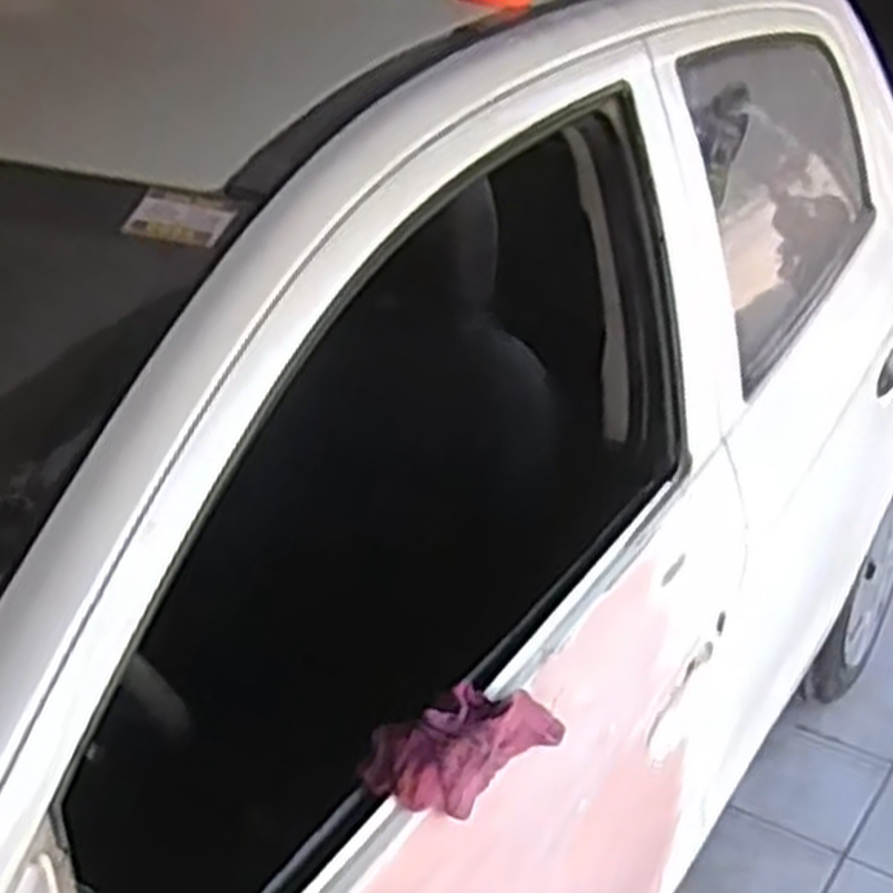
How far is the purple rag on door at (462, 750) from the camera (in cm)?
93.0
